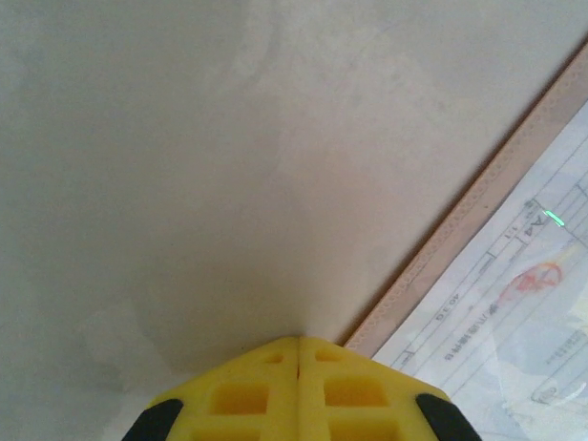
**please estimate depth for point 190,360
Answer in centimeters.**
8.1

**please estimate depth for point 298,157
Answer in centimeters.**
6.5

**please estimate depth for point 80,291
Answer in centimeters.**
6.5

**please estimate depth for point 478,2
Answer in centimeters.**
6.1

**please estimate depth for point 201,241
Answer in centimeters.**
6.7

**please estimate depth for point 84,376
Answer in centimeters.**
7.4

